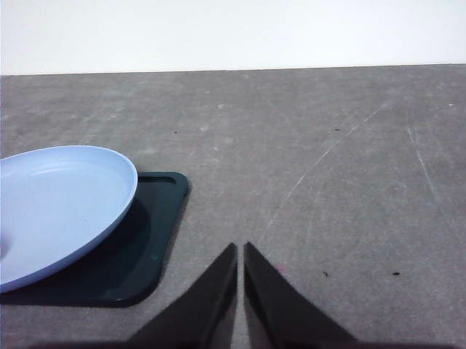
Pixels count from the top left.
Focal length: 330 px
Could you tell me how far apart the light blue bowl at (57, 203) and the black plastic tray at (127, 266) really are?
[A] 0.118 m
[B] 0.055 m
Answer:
[A] 0.118 m
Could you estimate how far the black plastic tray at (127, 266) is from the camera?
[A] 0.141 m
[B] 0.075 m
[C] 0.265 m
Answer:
[C] 0.265 m
